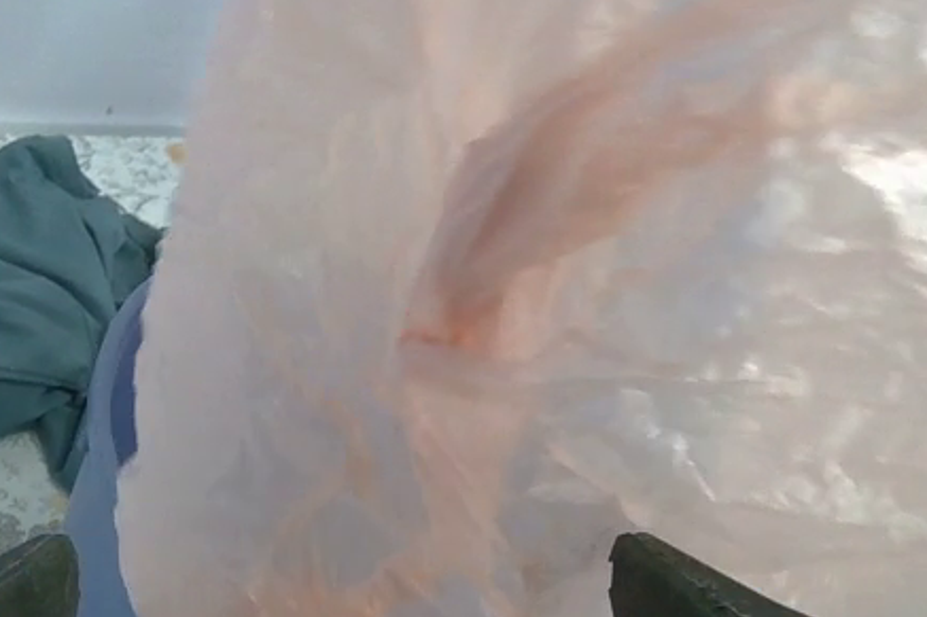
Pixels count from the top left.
Is the bag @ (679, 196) left or right of the robot hand?
Answer:
right
Would the bag remain out ahead of the end effector after it moves 3 cm forward?
Answer:
yes
